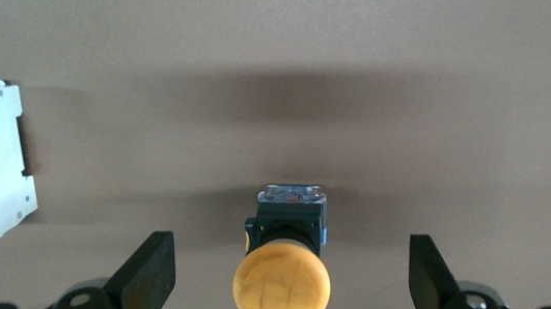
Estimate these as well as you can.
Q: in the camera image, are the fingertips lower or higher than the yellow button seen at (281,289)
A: Higher.
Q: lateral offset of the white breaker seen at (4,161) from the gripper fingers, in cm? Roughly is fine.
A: Left 16 centimeters.
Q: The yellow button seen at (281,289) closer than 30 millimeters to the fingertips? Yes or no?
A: Yes.
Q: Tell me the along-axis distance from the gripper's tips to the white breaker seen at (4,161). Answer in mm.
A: 50 millimeters.
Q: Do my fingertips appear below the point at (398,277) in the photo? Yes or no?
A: No.
